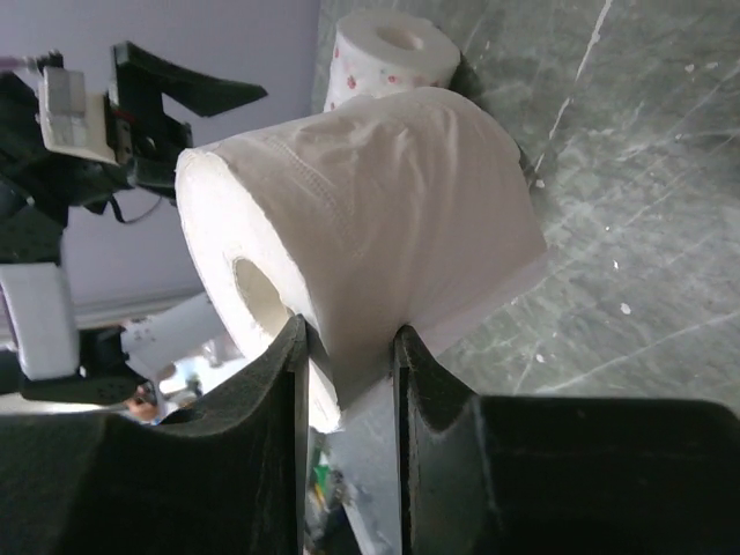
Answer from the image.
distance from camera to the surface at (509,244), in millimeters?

161 mm

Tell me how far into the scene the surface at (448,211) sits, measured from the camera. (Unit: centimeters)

14.4 cm

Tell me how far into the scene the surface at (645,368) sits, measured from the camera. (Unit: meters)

0.291 m

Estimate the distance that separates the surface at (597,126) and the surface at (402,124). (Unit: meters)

0.211 m

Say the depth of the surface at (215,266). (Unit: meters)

0.176 m

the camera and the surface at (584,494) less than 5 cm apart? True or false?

True

